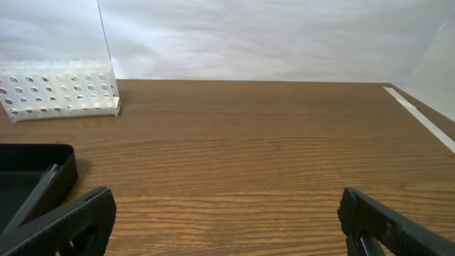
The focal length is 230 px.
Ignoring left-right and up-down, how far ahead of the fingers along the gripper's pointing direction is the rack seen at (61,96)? 11.1 inches.
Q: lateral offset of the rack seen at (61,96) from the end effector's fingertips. Maybe 12.1 inches left.
